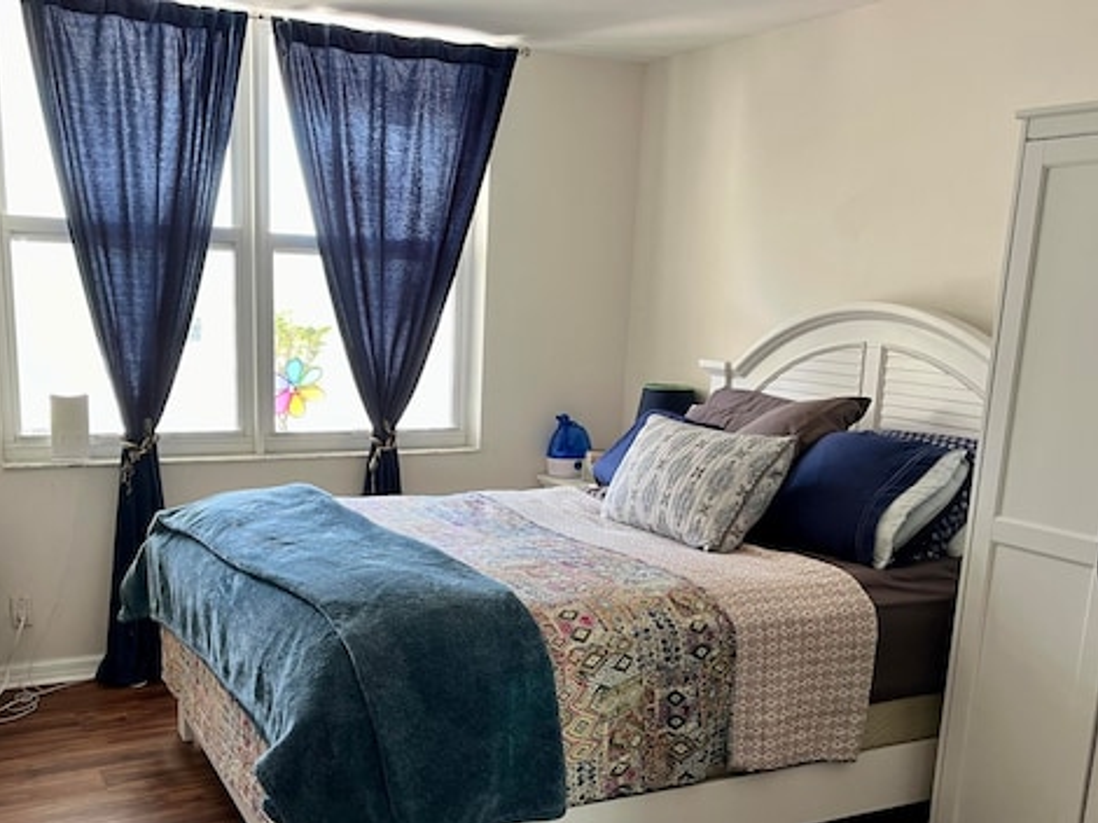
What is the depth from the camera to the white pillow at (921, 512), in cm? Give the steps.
Edges: (952, 446), (884, 568)
Real size parallel to the image plane ≈ 37.5 cm
Apparent size = √((952 - 884)² + (568 - 446)²) = 140 px
Focal length ≈ 1150 px
Distance from the camera = focal length · real size / apparent size = 1150 · 37.5 / 140 = 308.0 cm
